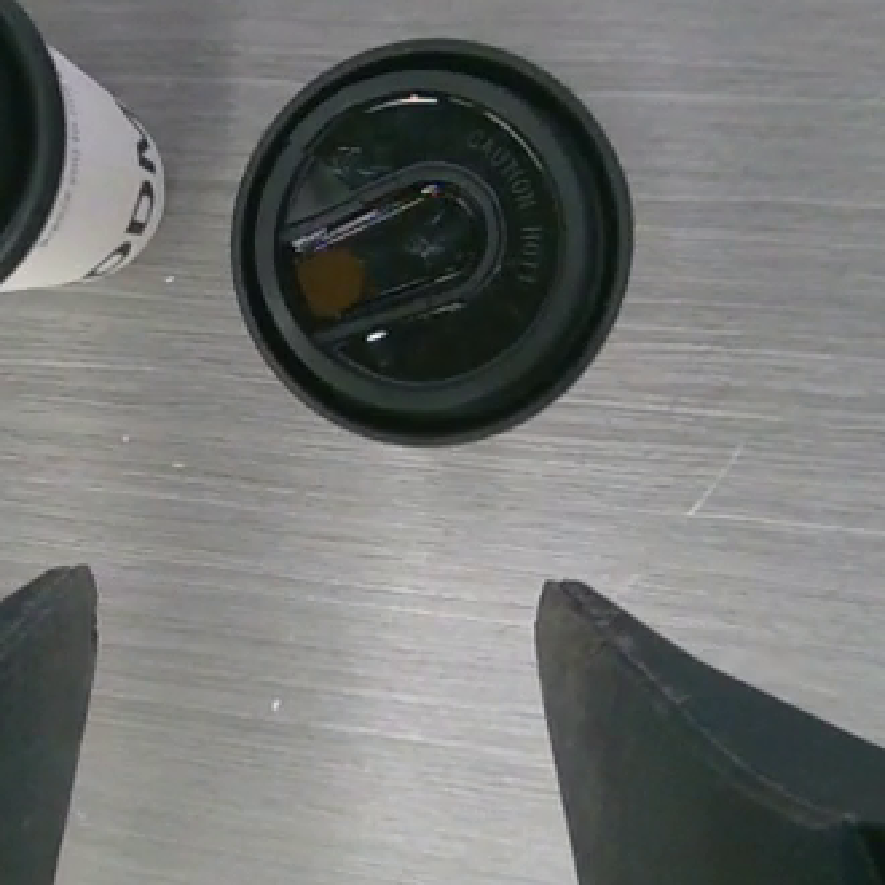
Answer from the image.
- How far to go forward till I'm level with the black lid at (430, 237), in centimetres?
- approx. 9.9 cm
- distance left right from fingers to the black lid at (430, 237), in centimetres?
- 2.3 cm to the right
